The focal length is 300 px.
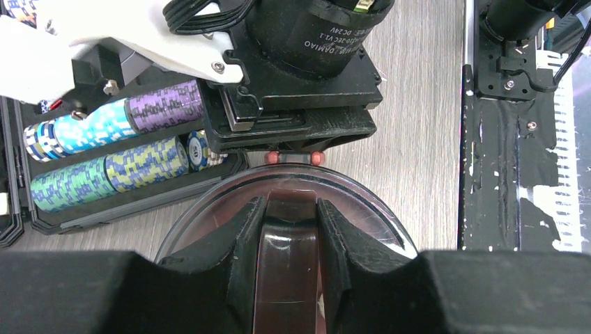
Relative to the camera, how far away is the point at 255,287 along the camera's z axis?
11.0 centimetres

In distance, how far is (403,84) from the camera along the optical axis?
365 mm

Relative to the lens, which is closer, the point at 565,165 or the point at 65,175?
the point at 65,175

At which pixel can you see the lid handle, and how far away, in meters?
(291, 268), 0.116 meters

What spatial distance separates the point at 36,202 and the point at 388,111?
1.215ft

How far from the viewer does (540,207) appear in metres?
0.333

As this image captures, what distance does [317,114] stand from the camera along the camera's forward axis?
0.164m

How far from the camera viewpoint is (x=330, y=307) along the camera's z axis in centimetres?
8.7

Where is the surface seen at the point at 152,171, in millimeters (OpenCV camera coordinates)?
(-132, 2, 278)

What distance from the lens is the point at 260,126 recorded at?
0.468 ft

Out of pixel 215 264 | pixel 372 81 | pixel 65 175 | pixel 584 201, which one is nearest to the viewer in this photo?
pixel 215 264

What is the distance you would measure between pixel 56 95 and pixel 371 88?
5.37 inches

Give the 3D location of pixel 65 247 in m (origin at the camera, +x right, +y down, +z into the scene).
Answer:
(-0.251, 0.086, 0.325)

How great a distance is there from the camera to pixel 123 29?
0.341ft

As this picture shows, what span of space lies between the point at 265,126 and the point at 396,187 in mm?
238

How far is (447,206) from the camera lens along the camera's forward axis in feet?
1.102

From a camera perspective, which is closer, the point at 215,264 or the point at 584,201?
the point at 215,264

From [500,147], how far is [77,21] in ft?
1.315
